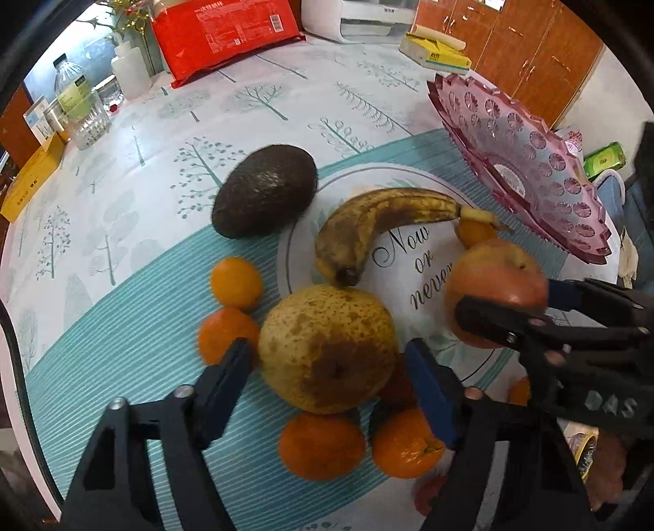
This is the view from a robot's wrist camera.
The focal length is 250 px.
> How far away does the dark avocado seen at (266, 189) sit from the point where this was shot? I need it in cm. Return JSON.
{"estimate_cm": 14.6}
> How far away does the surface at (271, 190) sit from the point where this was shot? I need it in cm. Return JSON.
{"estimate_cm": 14.7}
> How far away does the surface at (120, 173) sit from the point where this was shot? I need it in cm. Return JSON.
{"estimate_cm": 20.2}
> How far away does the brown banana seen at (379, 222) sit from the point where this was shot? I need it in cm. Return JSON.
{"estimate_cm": 15.3}
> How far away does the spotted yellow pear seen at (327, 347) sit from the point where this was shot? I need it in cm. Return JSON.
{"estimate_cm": 9.9}
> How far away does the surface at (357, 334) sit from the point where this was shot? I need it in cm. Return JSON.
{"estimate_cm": 10.4}
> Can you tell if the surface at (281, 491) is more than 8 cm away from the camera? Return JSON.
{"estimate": true}
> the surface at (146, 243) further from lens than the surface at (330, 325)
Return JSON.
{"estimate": true}
